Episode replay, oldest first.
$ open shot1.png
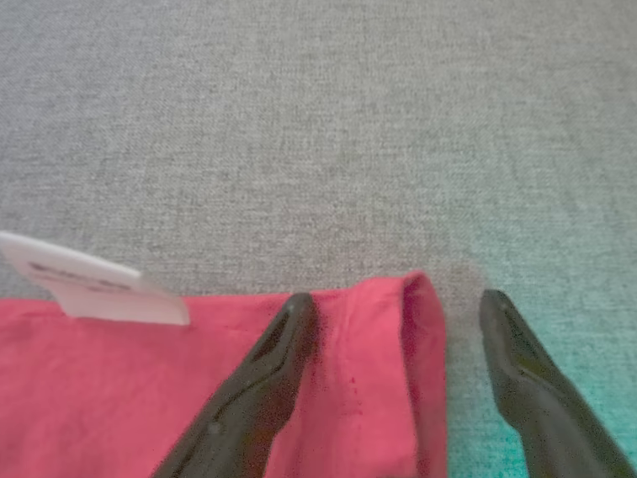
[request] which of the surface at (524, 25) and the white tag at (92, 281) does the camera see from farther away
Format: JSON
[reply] {"result": "surface at (524, 25)"}
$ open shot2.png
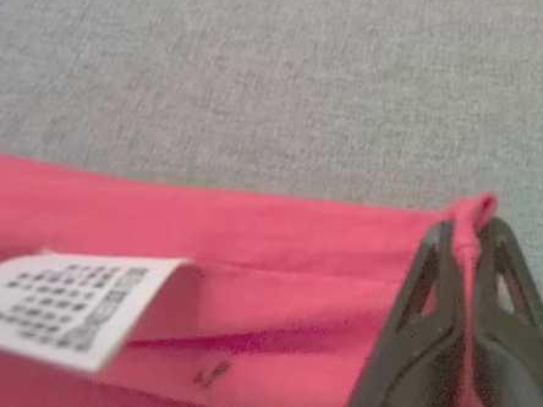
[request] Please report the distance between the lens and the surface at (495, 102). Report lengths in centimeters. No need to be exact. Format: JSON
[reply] {"result_cm": 18}
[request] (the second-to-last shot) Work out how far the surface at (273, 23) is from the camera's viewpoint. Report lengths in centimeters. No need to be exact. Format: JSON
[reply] {"result_cm": 16}
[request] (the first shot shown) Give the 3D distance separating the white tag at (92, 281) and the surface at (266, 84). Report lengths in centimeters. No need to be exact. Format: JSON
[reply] {"result_cm": 8}
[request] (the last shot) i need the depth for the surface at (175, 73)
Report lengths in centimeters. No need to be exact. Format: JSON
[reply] {"result_cm": 20}
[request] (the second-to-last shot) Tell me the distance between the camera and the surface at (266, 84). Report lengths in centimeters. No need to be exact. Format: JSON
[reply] {"result_cm": 14}
